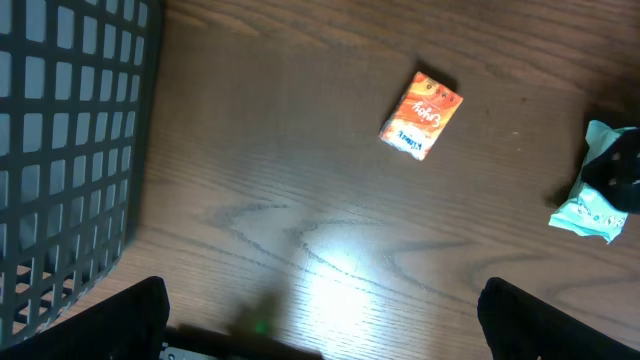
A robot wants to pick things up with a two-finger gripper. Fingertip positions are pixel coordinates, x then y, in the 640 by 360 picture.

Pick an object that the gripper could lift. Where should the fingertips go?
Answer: [[386, 100], [443, 134]]

